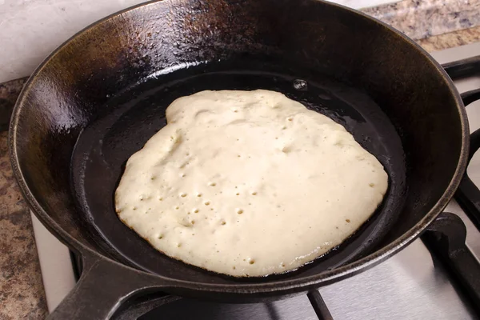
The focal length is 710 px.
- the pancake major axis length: 16 cm
